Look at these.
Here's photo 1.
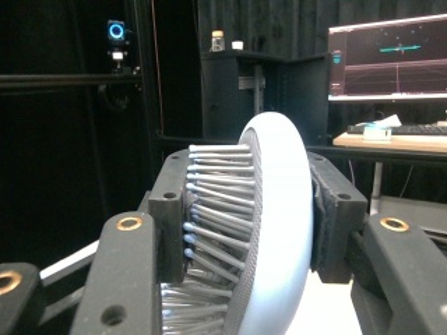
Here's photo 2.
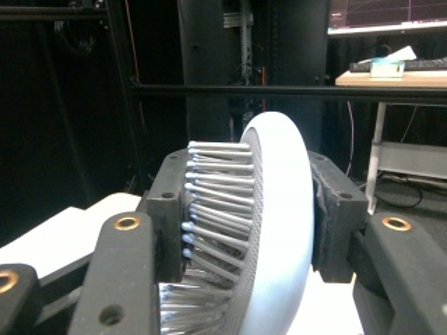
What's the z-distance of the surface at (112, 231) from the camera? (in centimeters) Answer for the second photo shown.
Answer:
I'd say 6.8 cm.
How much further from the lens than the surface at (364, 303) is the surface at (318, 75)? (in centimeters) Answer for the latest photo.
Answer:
The surface at (318, 75) is farther by 132.5 cm.
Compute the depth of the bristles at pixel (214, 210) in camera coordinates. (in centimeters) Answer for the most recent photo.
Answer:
Approximately 9.0 cm.
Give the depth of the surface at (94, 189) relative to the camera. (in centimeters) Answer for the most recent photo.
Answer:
142.6 cm from the camera.
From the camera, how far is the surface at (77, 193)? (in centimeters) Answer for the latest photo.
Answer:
It's roughly 135.0 cm from the lens.
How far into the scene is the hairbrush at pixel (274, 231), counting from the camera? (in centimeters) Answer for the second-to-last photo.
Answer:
Close to 7.5 cm.
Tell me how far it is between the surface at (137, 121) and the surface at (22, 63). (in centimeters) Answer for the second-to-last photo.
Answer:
Estimated: 57.1 cm.
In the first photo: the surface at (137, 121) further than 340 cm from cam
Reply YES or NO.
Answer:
NO
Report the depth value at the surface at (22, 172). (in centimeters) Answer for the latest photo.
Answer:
I'd estimate 111.5 cm.
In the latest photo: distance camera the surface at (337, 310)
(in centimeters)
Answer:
About 29.7 cm.
